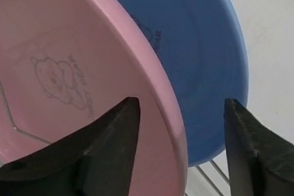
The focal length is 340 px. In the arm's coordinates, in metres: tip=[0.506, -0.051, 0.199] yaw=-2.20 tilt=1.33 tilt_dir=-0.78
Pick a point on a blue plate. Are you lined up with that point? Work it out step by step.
Blue plate: pixel (156, 4)
Where the gripper would land if it went straight down: (73, 156)
Offset right in the image: about -0.002 m
Offset up in the image: about 0.067 m
Image right, in the arm's axes = (cos(yaw), sin(yaw)) = (cos(-2.20), sin(-2.20)) = (-0.589, -0.808)
Image up, in the arm's axes = (-sin(yaw), cos(yaw)) = (0.808, -0.589)
Move = offset right * image right + offset up * image up = -0.002 * (-0.589, -0.808) + 0.067 * (0.808, -0.589) = (0.055, -0.038) m
New position = tip + move = (0.506, -0.051) + (0.055, -0.038) = (0.561, -0.089) m
Length of the move = sqrt(0.055^2 + (-0.038)^2) = 0.067 m
Lined up (within 0.02 m)? 0.067 >= 0.02, so no
